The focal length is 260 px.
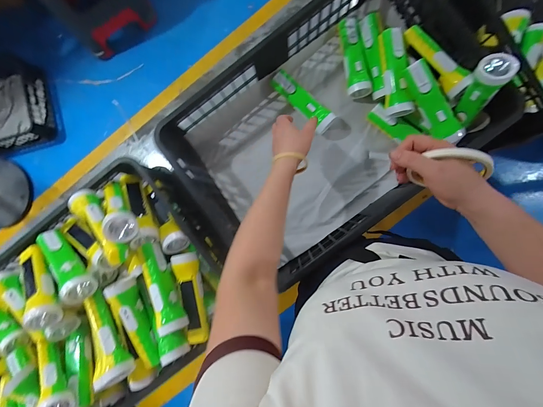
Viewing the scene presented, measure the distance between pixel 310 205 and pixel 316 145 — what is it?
5.65 inches

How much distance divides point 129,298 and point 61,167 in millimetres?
1411

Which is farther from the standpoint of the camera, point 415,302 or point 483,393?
point 415,302

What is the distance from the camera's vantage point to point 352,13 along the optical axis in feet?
2.03

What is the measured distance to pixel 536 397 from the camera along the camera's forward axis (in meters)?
0.14

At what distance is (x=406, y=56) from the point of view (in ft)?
1.80

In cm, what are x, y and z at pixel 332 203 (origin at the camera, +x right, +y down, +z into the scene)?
(14.3, -0.1, 60.8)

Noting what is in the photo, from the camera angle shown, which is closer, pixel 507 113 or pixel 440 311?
pixel 440 311

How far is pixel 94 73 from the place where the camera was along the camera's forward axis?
1.45 metres

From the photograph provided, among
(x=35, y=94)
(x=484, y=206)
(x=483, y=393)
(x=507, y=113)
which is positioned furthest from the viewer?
(x=35, y=94)

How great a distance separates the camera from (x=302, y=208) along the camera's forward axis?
61.7cm

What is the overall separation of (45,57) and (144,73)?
0.59 meters

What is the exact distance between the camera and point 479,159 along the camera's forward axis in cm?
29.7

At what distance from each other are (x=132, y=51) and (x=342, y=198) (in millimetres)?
1494

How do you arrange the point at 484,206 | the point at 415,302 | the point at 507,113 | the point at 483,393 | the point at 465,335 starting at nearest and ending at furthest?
1. the point at 483,393
2. the point at 465,335
3. the point at 415,302
4. the point at 484,206
5. the point at 507,113

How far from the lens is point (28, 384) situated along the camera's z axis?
19.68 inches

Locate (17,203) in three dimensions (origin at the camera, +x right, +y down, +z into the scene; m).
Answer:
(-1.406, 0.001, 1.445)

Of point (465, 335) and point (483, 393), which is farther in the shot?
point (465, 335)

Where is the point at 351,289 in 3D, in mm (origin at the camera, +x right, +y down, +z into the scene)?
(71, 77, 234)

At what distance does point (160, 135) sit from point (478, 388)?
1.794ft

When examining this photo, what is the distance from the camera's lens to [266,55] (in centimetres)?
53.8

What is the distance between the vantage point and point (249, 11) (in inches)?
55.02

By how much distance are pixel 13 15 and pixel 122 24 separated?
68.3 cm
